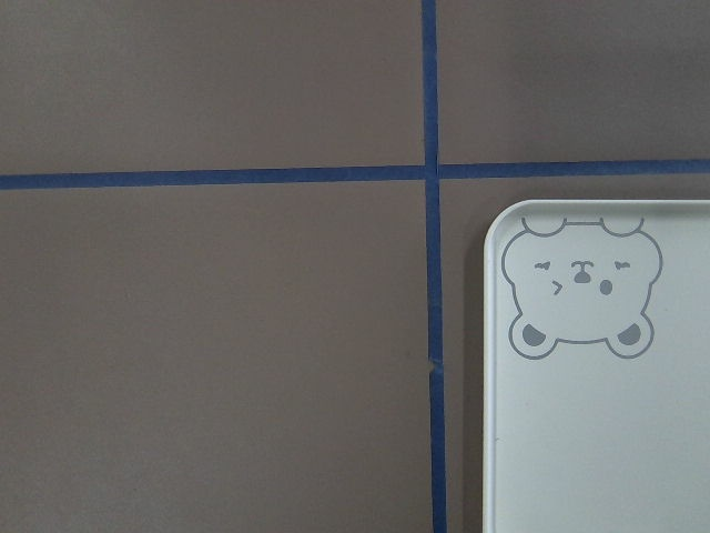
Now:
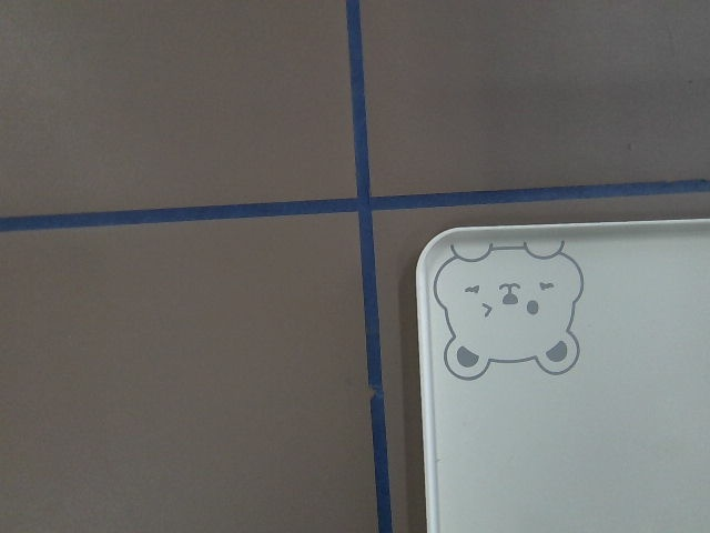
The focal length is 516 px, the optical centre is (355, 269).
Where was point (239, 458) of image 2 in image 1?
[294, 425]
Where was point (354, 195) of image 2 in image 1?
[421, 163]
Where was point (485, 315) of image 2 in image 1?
[555, 293]
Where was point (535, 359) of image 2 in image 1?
[605, 341]
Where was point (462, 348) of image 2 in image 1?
[528, 326]
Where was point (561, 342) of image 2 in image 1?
[635, 325]
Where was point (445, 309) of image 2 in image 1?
[512, 284]
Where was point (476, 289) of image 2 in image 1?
[546, 265]
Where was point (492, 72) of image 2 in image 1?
[575, 34]
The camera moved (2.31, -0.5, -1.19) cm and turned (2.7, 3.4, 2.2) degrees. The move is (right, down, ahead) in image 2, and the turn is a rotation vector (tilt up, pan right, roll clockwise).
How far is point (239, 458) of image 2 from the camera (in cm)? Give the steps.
Match in image 1: (294, 425)
Lens distortion: small
With the camera's turn undone = (294, 425) rotated by (-2.7, -3.4, -2.2) degrees = (268, 456)
Parallax in x = 268 - 239 = 29 px
Pixels from centre = 268 - 355 = -87 px
Depth = (focal length * move right - pixels from centre * move ahead) / parallax = (516 * 2.31 - (-87) * (-1.19)) / 29 = (1191.96 - 103.53) / 29 = 1088.43 / 29 = 37.5 cm
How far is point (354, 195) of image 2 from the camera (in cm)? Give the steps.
Match in image 1: (421, 163)
Lens distortion: small
With the camera's turn undone = (421, 163) rotated by (-2.7, -3.4, -2.2) degrees = (386, 187)
Parallax in x = 386 - 354 = 32 px
Pixels from centre = 386 - 355 = 31 px
Depth = (focal length * move right - pixels from centre * move ahead) / parallax = (516 * 2.31 - 31 * (-1.19)) / 32 = (1191.96 - (-36.89)) / 32 = 1228.85 / 32 = 38.4 cm
